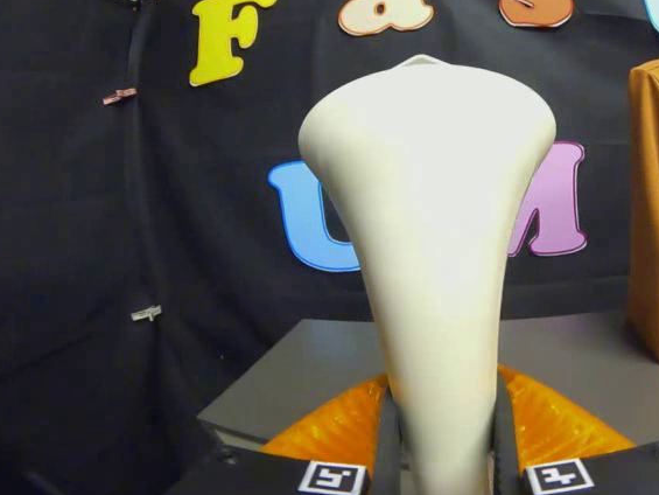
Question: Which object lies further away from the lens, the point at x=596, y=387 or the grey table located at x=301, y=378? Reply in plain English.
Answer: Between the point at x=596, y=387 and the grey table located at x=301, y=378, the object deeper in the scene is the grey table located at x=301, y=378.

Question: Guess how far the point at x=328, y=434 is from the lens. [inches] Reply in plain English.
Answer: Seen from the camera, the point at x=328, y=434 lies at a depth of 4.0 inches.

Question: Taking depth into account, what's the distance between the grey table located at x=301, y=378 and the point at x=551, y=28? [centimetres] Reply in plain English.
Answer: Straight-line distance, the grey table located at x=301, y=378 to the point at x=551, y=28: 101.5 centimetres.

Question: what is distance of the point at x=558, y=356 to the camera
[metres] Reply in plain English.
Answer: The point at x=558, y=356 has a depth from the camera of 0.393 metres.

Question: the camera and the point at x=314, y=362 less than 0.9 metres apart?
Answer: yes

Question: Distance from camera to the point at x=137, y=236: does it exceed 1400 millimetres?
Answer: no

